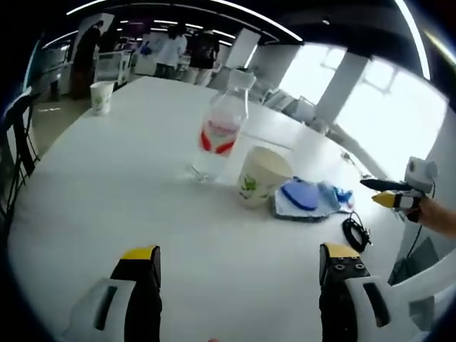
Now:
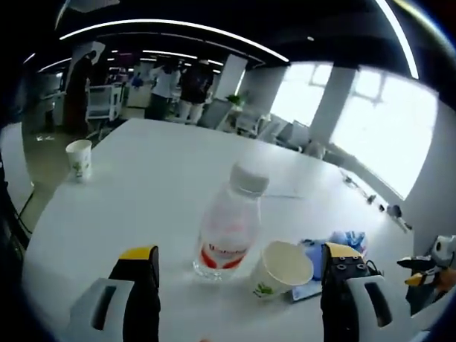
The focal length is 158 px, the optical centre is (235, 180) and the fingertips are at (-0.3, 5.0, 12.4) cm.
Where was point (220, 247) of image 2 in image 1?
[216, 123]
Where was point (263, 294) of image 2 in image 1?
[248, 193]
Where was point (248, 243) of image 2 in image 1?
[237, 125]
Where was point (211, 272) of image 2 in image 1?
[205, 170]
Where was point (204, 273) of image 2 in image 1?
[199, 175]
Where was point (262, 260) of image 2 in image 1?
[248, 157]
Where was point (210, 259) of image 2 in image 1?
[207, 140]
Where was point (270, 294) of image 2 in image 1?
[254, 189]
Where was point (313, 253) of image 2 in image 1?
[299, 186]
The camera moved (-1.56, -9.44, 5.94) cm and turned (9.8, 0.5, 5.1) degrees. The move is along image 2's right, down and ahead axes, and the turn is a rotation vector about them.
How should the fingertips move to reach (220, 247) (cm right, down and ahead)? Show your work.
In image 1: (216, 123)
Lens distortion: too large to triangulate
Depth by eye ≈ 13.3 cm
Right of the camera ≈ -1.3 cm
Down from the camera ≈ 6.0 cm
Offset = (right, down, depth) − fingertips = (-1.3, 6.0, 13.3) − (-0.3, 5.0, 12.4) = (-1.0, 1.0, 0.9) cm
Would closing now pinch that exact spot? maybe
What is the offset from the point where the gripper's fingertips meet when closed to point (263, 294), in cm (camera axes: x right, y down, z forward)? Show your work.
In image 1: (248, 193)
Lens distortion: too large to triangulate
Depth by eye ≈ 16.5 cm
Right of the camera ≈ 3.7 cm
Down from the camera ≈ 15.0 cm
Offset = (right, down, depth) − fingertips = (3.7, 15.0, 16.5) − (-0.3, 5.0, 12.4) = (4.0, 10.0, 4.1) cm
Would closing now pinch that exact spot? no
